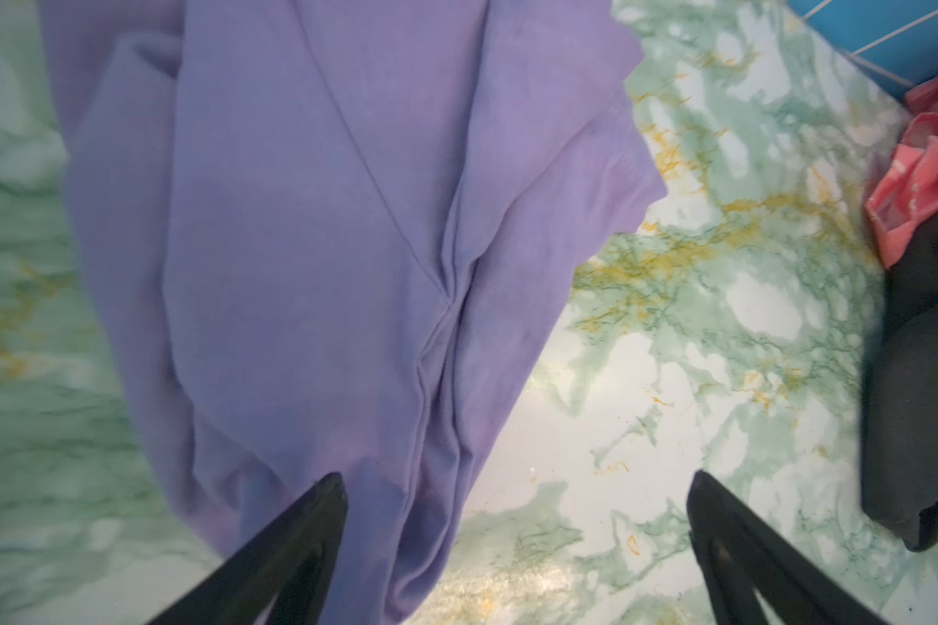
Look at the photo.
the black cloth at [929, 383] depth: 28.1 centimetres
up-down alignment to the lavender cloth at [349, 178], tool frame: 6.8 centimetres up
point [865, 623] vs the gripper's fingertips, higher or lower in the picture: lower
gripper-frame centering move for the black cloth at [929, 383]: 33.6 centimetres to the right, 10.1 centimetres down
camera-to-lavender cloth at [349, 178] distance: 10.9 centimetres
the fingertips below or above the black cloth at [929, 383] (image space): below
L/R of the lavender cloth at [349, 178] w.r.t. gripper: left
